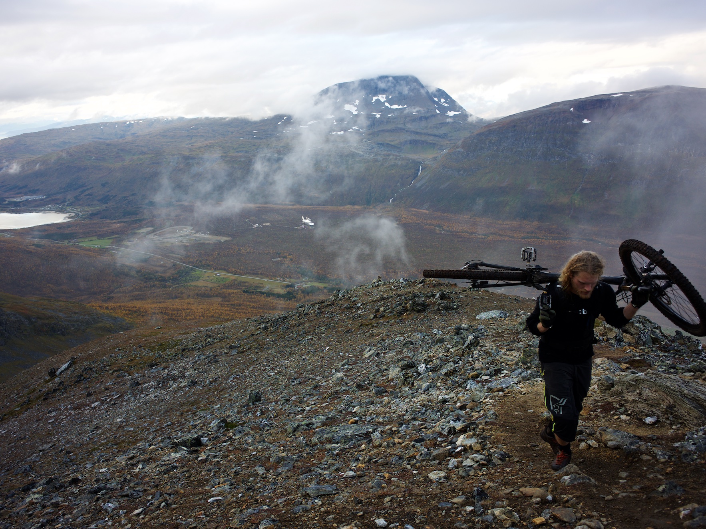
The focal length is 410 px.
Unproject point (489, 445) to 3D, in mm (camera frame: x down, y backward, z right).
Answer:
(3340, -7744, 2501)

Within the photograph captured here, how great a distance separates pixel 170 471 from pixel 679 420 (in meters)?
11.0

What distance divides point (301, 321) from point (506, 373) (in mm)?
15402

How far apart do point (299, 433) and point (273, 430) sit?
120 centimetres

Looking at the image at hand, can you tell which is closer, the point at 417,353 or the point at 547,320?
the point at 547,320

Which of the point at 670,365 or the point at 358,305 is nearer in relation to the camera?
the point at 670,365

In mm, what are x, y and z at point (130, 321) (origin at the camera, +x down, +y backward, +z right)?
(10754, -76179, -41958)

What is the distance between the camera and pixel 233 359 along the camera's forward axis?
2212 cm

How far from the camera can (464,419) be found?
916cm

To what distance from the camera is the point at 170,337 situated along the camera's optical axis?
33.5 metres

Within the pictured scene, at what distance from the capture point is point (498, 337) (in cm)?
1463

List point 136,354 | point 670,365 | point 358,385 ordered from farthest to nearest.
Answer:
1. point 136,354
2. point 358,385
3. point 670,365

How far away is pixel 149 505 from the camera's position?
8558mm

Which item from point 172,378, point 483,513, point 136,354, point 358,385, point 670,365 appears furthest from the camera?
point 136,354

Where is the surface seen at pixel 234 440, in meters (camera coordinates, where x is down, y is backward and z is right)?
(5.05, -11.72, -3.40)

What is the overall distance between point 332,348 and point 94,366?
1934 cm

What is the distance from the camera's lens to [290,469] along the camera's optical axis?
8.95 m

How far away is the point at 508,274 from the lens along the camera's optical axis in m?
7.37

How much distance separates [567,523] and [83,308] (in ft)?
277

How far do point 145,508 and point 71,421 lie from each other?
15.3 m

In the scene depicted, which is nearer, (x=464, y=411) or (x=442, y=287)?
(x=464, y=411)

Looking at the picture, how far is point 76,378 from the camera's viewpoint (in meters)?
26.6

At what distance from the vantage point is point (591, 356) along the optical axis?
6.49 metres
